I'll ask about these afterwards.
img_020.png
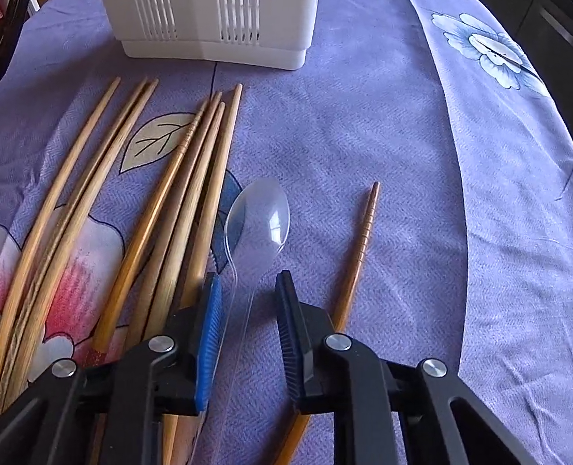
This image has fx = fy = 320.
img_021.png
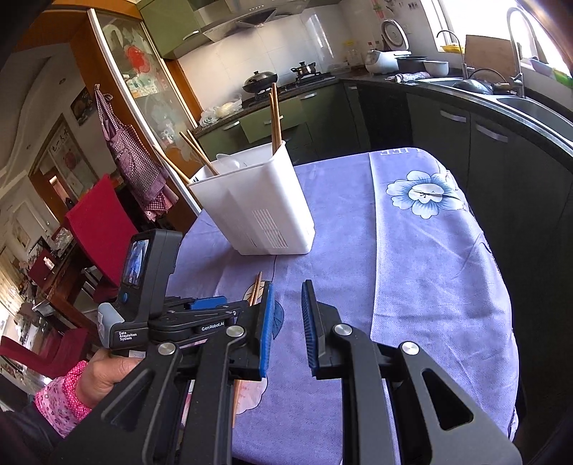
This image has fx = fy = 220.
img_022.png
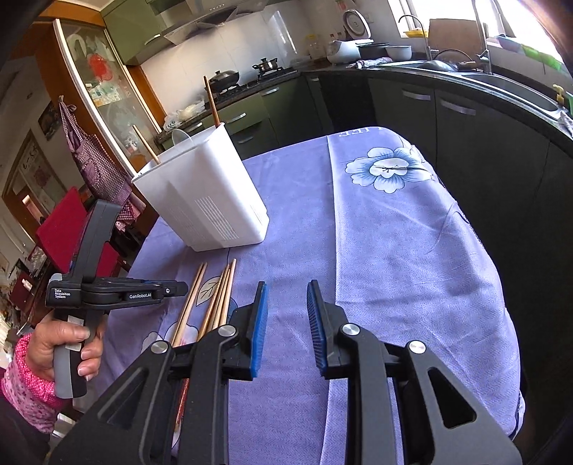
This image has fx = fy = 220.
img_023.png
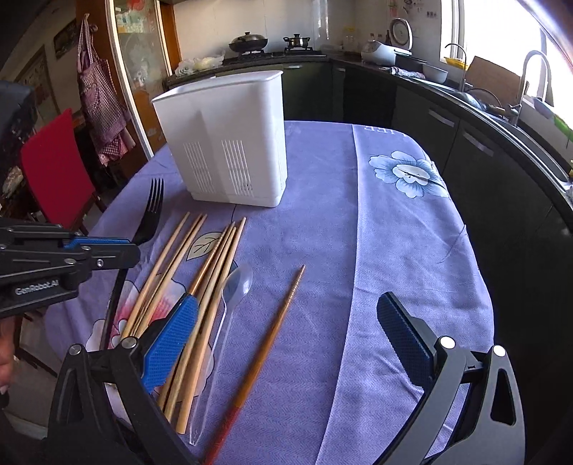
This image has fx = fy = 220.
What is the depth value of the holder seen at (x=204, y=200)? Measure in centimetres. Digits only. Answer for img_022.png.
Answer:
24.9
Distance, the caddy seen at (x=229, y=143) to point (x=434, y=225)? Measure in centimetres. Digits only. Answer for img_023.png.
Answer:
26.7
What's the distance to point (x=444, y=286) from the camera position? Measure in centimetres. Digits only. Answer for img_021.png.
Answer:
20.7
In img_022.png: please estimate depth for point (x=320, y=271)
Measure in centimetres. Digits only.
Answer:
23.7
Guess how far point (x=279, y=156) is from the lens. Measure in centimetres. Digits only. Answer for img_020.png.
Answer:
15.9
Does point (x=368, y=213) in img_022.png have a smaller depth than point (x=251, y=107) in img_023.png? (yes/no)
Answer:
No.
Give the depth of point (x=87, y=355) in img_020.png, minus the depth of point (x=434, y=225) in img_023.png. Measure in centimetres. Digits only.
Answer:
-13.2
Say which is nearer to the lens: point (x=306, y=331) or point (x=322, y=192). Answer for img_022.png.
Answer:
point (x=306, y=331)
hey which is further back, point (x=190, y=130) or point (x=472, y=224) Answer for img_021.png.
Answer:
point (x=190, y=130)
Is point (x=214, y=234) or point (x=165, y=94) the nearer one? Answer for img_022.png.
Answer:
point (x=214, y=234)
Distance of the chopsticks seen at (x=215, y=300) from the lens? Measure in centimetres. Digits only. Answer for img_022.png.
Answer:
25.9
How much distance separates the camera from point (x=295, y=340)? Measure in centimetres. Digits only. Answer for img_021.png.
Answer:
23.8
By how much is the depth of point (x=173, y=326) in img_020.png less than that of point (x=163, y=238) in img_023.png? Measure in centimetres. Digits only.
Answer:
16.6
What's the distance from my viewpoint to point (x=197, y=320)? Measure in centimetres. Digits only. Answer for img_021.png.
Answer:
16.7
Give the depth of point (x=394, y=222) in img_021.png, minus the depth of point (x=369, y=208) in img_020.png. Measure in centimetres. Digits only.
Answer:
16.0
